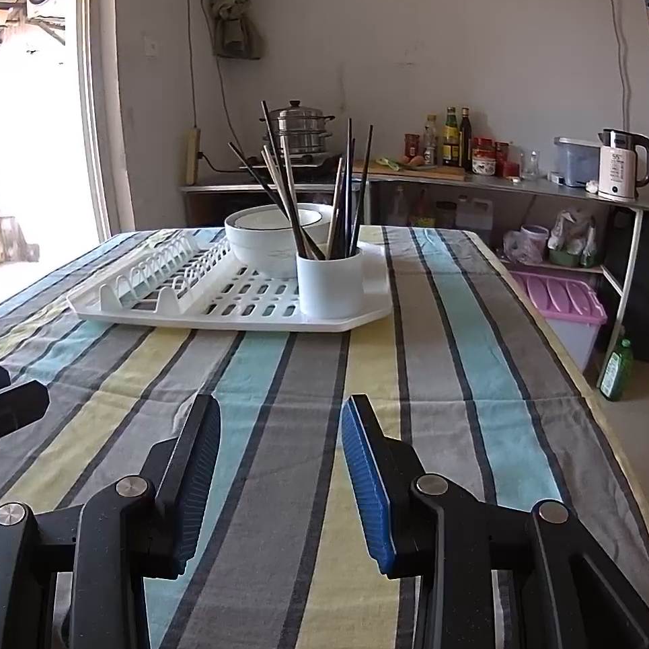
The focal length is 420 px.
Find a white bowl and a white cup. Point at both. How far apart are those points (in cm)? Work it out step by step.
White bowl: pixel (259, 236), depth ≈ 48.4 cm
White cup: pixel (331, 287), depth ≈ 39.8 cm
Difference in the image plane ≈ 9.6 cm
Depth difference = 48.4 − 39.8 = 8.6 cm
Straight-line distance = √(difference in the image plane² + depth difference²) = √(9.6² + 8.6²) = 12.9 cm
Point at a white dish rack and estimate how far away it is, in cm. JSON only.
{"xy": [207, 272], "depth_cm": 53.2}
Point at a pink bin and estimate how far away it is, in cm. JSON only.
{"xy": [574, 311], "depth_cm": 117.4}
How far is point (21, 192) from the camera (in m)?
2.778
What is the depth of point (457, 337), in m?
0.378
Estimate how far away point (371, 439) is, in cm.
9.7
